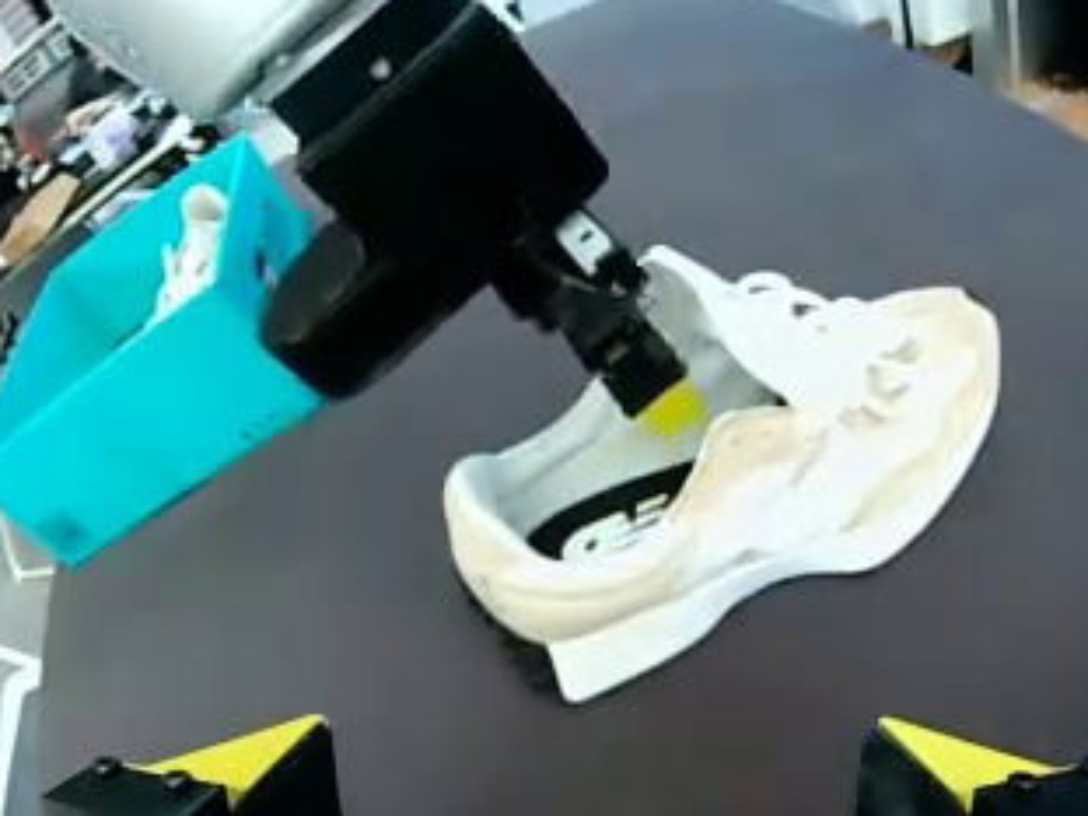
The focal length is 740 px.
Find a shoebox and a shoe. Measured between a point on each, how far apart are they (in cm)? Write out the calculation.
Shoebox: at (124, 415), depth ≈ 47.4 cm
Shoe: at (799, 488), depth ≈ 29.9 cm
Difference in the image plane ≈ 44.3 cm
Depth difference = 47.4 - 29.9 = 17.5 cm
Distance = sqrt(difference in the image plane^2 + depth difference^2) = sqrt(44.3^2 + 17.5^2) = 47.6 cm
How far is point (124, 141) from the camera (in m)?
1.778
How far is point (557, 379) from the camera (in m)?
0.481
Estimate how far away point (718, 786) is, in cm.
29.4
